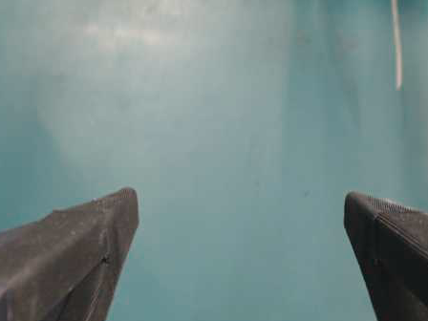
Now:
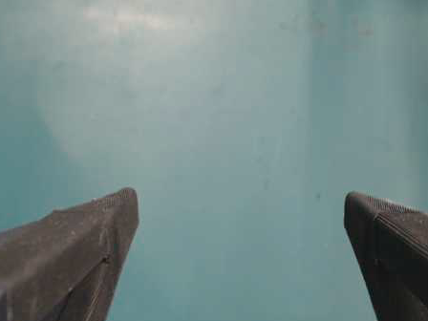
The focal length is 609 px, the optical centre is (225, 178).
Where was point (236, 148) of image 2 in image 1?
[228, 152]
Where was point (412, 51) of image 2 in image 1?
[393, 62]
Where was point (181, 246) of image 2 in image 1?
[176, 242]
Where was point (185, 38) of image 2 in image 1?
[179, 52]
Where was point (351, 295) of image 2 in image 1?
[338, 287]
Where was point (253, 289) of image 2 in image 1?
[246, 282]
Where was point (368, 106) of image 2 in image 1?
[353, 113]
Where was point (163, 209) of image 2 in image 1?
[160, 209]
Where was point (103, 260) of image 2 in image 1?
on the gripper
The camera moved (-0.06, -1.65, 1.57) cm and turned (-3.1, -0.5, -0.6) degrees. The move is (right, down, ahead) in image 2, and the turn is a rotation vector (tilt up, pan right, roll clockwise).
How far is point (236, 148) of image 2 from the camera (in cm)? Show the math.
Same point in image 1: (228, 152)
Lens distortion: small
Without the rotation = (228, 152) rotated by (3.1, 0.5, 0.6) degrees = (234, 119)
Shift in y = 119 − 148 = -29 px
Pixels from centre = 119 − 178 = -59 px
Depth = (focal length × move down − pixels from centre × move ahead) ÷ shift = (609 × (-1.65) − (-59) × 1.57) ÷ (-29) = (-1004.85 − (-92.63)) ÷ (-29) = -912.22 ÷ (-29) = 31.5 cm
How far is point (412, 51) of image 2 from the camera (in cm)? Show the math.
Same point in image 1: (393, 62)
Lens distortion: small
Without the rotation = (393, 62) rotated by (3.1, 0.5, 0.6) degrees = (402, 29)
Shift in y = 29 − 51 = -22 px
Pixels from centre = 29 − 178 = -149 px
Depth = (focal length × move down − pixels from centre × move ahead) ÷ shift = (609 × (-1.65) − (-149) × 1.57) ÷ (-22) = (-1004.85 − (-233.93)) ÷ (-22) = -770.92 ÷ (-22) = 35.0 cm
